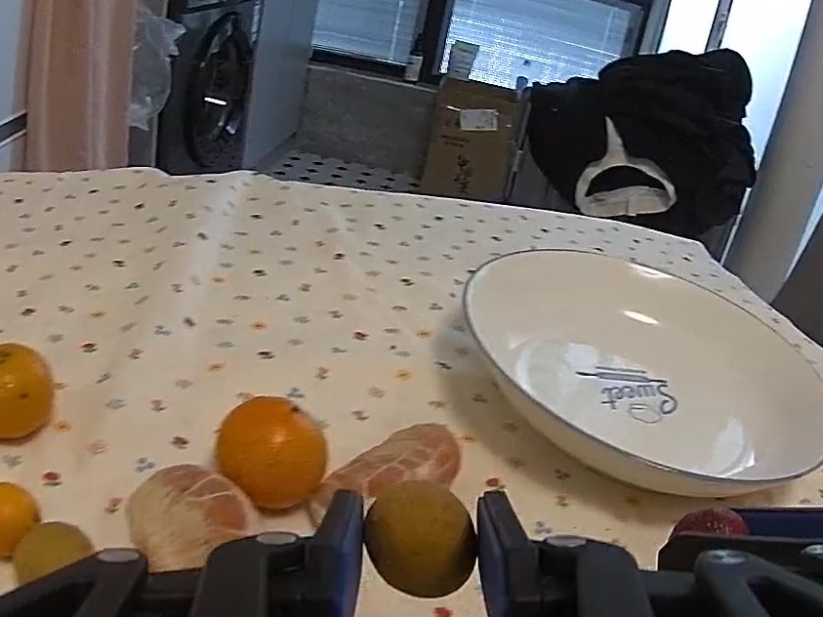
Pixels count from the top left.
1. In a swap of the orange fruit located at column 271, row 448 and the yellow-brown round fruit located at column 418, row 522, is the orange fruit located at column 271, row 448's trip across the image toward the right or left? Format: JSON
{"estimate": "right"}
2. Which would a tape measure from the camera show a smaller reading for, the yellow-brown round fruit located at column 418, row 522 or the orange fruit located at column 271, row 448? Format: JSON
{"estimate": "the yellow-brown round fruit"}
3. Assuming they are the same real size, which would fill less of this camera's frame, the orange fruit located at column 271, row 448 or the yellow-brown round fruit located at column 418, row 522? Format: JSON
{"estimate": "the orange fruit"}
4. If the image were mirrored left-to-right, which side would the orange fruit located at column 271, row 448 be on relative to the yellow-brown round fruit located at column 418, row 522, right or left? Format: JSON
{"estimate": "right"}
